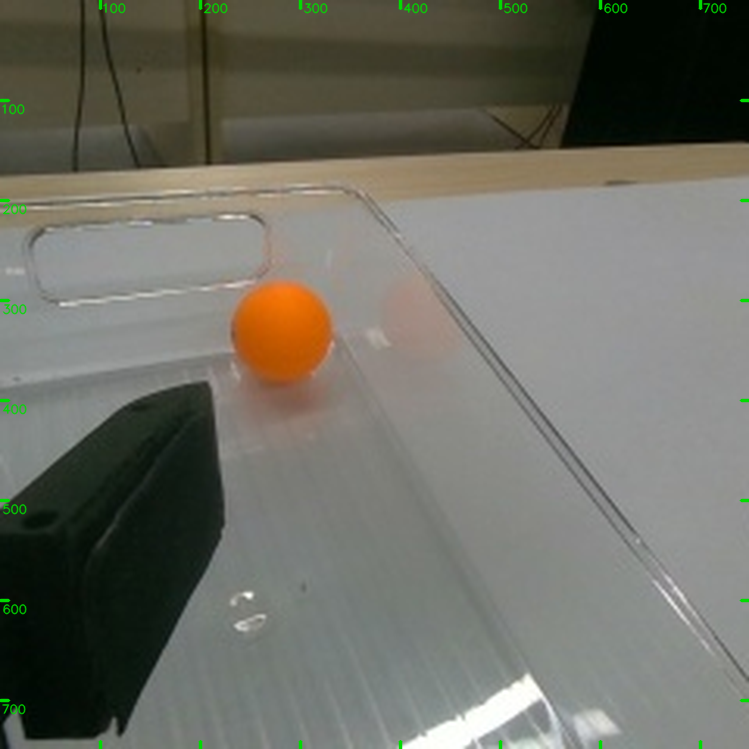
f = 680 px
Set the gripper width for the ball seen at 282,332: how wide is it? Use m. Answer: 0.040 m
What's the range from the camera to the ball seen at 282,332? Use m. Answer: 0.262 m
